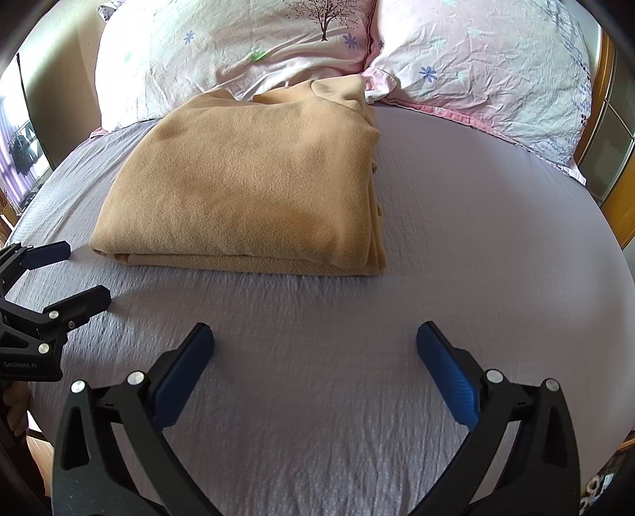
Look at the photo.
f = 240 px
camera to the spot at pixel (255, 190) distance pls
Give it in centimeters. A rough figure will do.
13
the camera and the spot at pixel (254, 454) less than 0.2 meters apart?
yes
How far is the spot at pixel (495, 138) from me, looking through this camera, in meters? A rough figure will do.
0.29
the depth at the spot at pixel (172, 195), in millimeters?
126
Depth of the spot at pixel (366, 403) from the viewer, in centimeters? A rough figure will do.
10
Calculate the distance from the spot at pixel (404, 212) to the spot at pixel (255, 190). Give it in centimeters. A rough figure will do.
11
